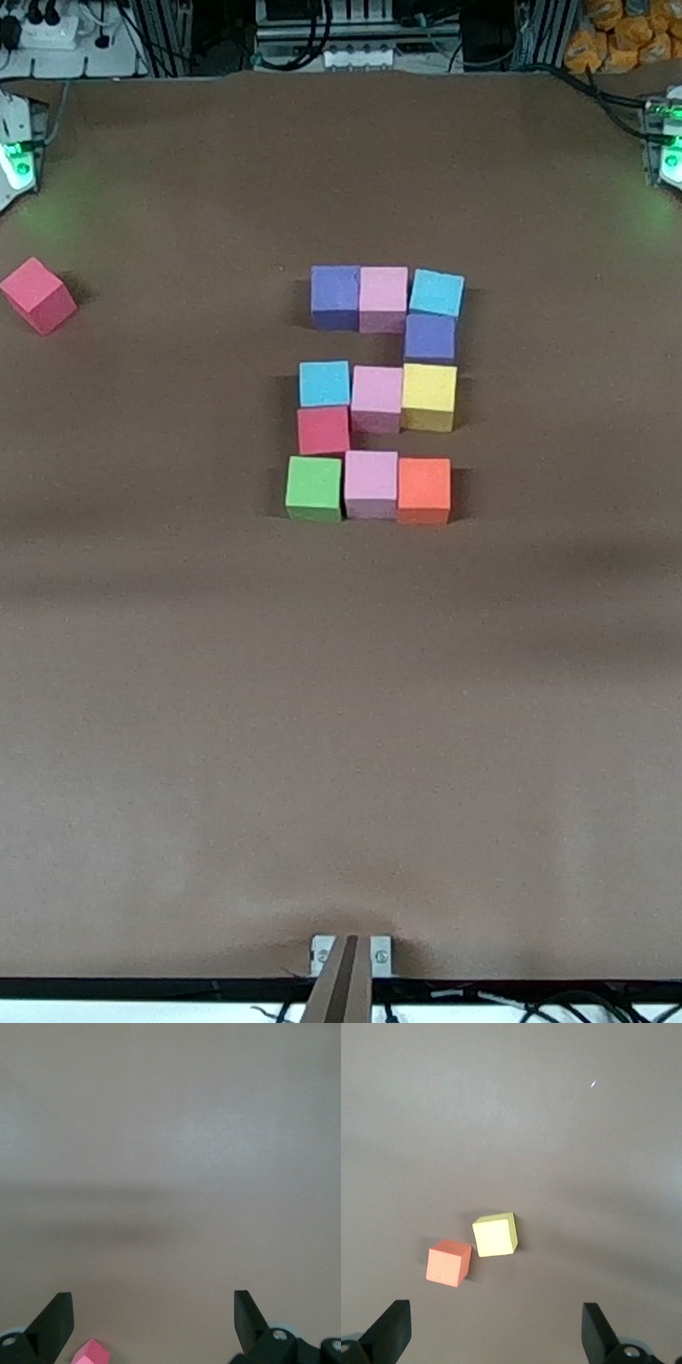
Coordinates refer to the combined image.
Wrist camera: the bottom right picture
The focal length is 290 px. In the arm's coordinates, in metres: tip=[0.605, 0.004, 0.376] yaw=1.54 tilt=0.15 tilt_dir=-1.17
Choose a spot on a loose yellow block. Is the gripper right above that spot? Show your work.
Loose yellow block: at (495, 1236)
Going straight down, the gripper lands at: (538, 1209)
Gap right in the picture ~ -0.070 m
Gap up in the picture ~ -0.036 m
Picture right, in the arm's axes = (cos(yaw), sin(yaw)) = (cos(1.54), sin(1.54)) = (0.031, 1.000)
Picture up, in the arm's axes = (-sin(yaw), cos(yaw)) = (-1.000, 0.031)
Move = gap right * picture right + gap up * picture up = -0.070 * (0.031, 1.000) + (-0.036) * (-1.000, 0.031) = (0.034, -0.071) m
New position = tip + move = (0.605, 0.004) + (0.034, -0.071) = (0.639, -0.067) m
Length of the move = sqrt(0.034**2 + (-0.071)**2) = 0.079 m
Lined up (within 0.02 m)? 0.079 >= 0.02, so no
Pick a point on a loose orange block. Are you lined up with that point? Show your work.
Loose orange block: at (448, 1263)
Going straight down, the gripper lands at: (538, 1209)
Gap right in the picture ~ -0.155 m
Gap up in the picture ~ -0.087 m
Picture right, in the arm's axes = (cos(yaw), sin(yaw)) = (cos(1.54), sin(1.54)) = (0.031, 1.000)
Picture up, in the arm's axes = (-sin(yaw), cos(yaw)) = (-1.000, 0.031)
Move = gap right * picture right + gap up * picture up = -0.155 * (0.031, 1.000) + (-0.087) * (-1.000, 0.031) = (0.082, -0.158) m
New position = tip + move = (0.605, 0.004) + (0.082, -0.158) = (0.687, -0.154) m
Length of the move = sqrt(0.082**2 + (-0.158)**2) = 0.178 m
Lined up (within 0.02 m)? 0.178 >= 0.02, so no
